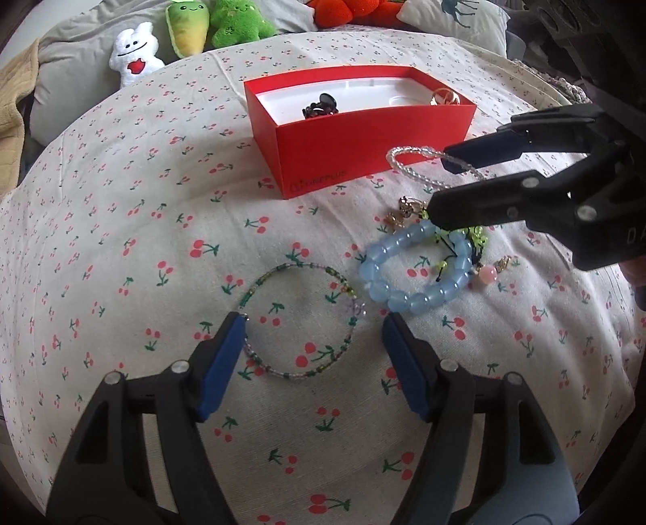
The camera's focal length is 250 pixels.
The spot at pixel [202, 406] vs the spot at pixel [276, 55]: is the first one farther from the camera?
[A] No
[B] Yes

A

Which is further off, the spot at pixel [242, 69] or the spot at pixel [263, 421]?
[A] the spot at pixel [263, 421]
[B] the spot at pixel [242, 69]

B

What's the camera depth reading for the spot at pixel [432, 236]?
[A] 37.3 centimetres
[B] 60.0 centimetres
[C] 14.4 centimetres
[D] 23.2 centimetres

C

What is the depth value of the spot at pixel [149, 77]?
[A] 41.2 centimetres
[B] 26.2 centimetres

B

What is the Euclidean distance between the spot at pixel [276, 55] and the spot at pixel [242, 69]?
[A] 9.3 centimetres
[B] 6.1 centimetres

B

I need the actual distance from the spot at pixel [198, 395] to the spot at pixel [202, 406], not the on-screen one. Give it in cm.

0.4 centimetres

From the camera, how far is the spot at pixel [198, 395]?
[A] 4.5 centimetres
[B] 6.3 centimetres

B

